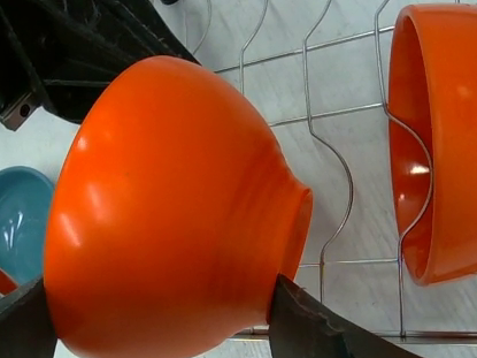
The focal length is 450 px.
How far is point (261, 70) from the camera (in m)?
0.317
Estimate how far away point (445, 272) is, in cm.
16.1
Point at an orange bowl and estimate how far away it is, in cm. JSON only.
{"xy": [468, 78], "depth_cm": 13.6}
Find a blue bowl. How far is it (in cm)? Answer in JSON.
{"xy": [6, 219], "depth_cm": 39.5}
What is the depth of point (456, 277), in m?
0.167
